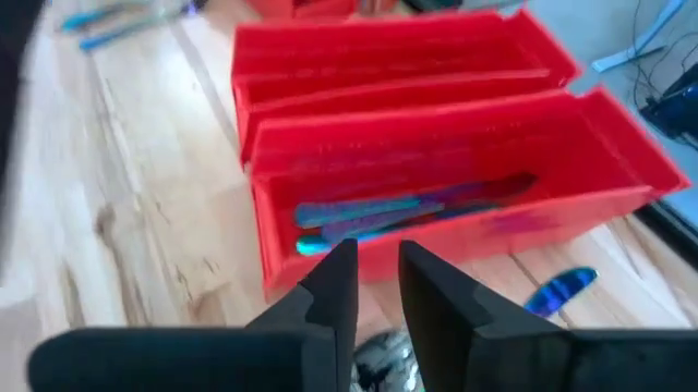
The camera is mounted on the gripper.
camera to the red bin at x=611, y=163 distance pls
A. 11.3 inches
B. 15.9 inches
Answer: A
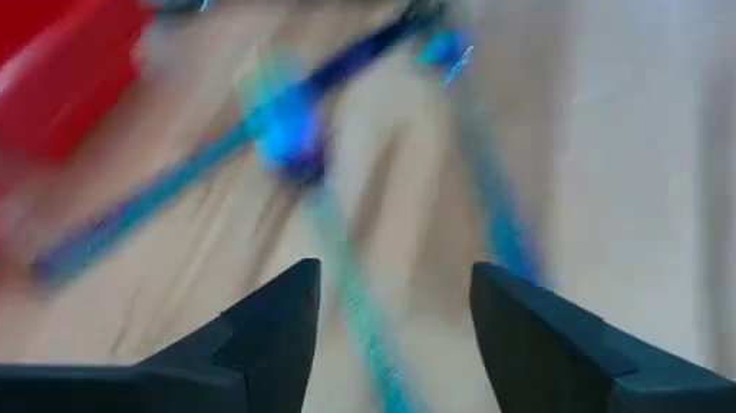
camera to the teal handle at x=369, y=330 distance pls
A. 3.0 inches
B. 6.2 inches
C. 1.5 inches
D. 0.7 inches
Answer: B
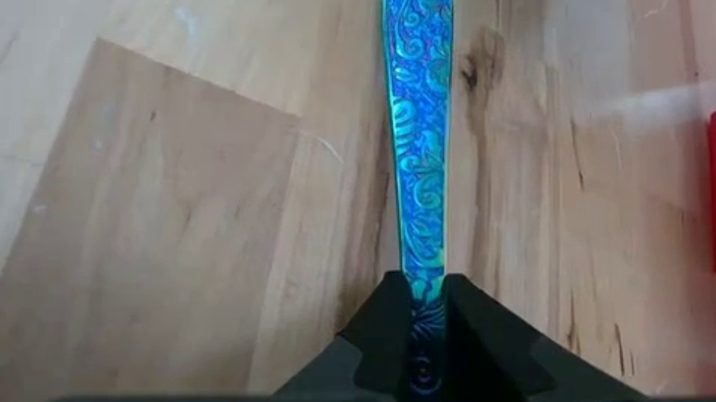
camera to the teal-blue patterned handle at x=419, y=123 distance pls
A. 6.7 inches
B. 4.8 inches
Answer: B
